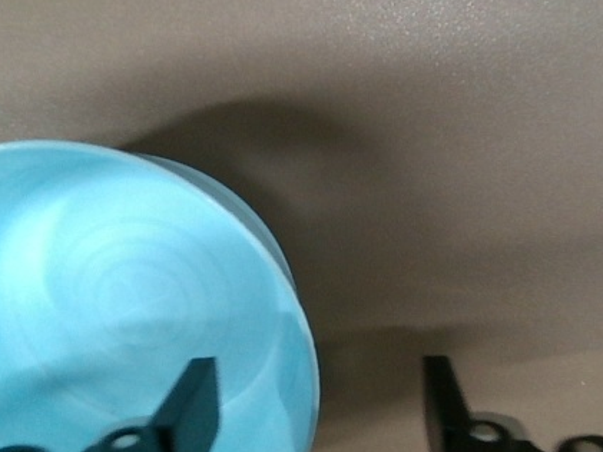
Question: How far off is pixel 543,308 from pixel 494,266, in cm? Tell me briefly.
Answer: Somewhere around 2.1cm.

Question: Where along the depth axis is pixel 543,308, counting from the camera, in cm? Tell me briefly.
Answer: About 17.0cm.

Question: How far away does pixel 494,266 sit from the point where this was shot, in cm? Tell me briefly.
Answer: Approximately 16.9cm.

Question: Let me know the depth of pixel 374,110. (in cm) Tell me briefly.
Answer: The camera is 16.0cm from pixel 374,110.

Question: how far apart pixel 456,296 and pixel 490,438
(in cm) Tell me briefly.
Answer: They're about 6.6cm apart.

